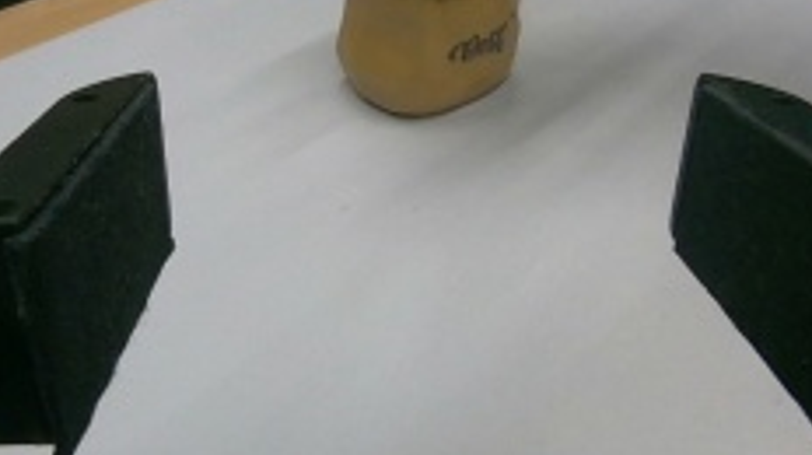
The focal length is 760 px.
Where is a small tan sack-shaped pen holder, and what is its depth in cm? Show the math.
Location: (428, 26)
Opposite edges: (348, 3), (515, 19)
Size in pixels = sqrt((515 - 348)**2 + (19 - 3)**2) = 168 px
True size ~ 7.4 cm
Depth = focal length * true size / size in pixels = 760 * 7.4 / 168 = 33.5 cm
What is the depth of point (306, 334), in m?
0.250
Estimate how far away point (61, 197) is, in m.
0.079
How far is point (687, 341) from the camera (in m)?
0.242
